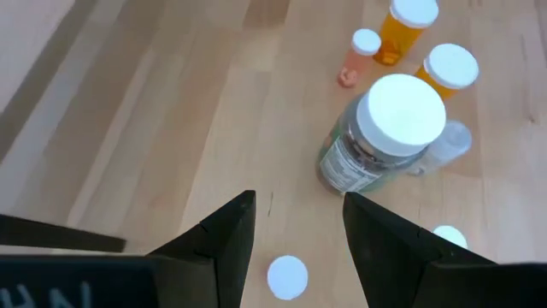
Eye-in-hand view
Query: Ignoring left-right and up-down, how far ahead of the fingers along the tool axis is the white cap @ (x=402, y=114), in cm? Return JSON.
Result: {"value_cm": 6.6}
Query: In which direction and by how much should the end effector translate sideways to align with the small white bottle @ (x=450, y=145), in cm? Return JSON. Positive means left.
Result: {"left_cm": -13.2}
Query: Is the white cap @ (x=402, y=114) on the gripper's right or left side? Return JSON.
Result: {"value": "right"}
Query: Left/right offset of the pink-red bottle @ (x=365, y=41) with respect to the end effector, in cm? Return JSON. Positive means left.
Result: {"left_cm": -7.0}
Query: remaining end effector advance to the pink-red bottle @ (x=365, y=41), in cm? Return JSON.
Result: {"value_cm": 17.4}
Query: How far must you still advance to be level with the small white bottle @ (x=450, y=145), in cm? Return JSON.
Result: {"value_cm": 11.7}
